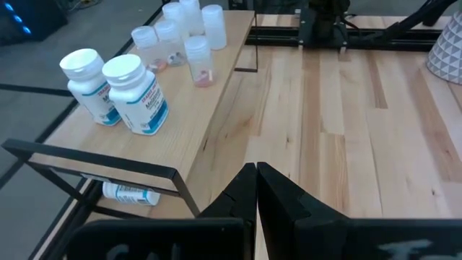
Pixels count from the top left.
- Turned a quarter turn clockwise, would the medicine bottle @ (196, 44) sit above the white bottle @ (81, 64) in the picture?
- No.
- If a curtain were drawn across the photo starting from the right edge, would the white bottle @ (81, 64) be hidden before the centre is?
- No.
